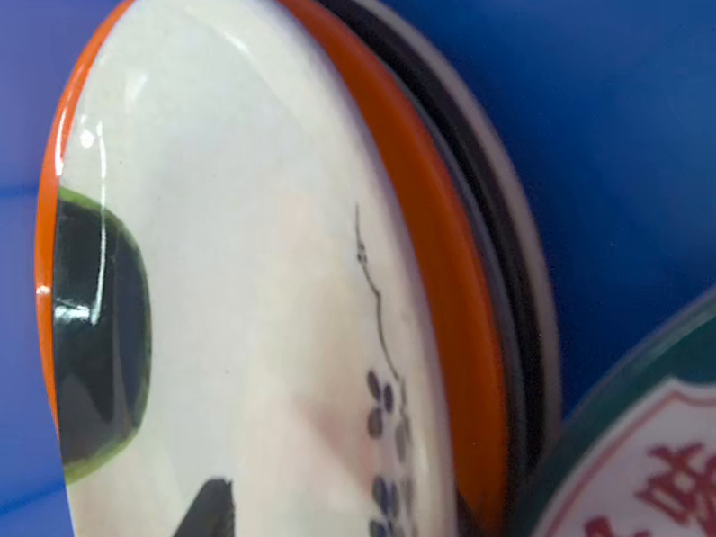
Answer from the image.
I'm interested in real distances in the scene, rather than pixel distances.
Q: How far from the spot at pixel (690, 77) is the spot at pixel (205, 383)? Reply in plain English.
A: My estimate is 12.3 centimetres.
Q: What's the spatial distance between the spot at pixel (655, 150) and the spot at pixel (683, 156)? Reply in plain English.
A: Just about 0.4 centimetres.
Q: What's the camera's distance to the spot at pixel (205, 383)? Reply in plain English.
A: That's 15.7 centimetres.
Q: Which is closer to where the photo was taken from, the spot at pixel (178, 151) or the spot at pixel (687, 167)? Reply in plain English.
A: The spot at pixel (687, 167), I think.
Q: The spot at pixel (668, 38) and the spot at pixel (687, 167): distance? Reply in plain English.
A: Close to 1.9 centimetres.
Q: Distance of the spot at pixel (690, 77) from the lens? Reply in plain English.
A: 9.3 centimetres from the camera.
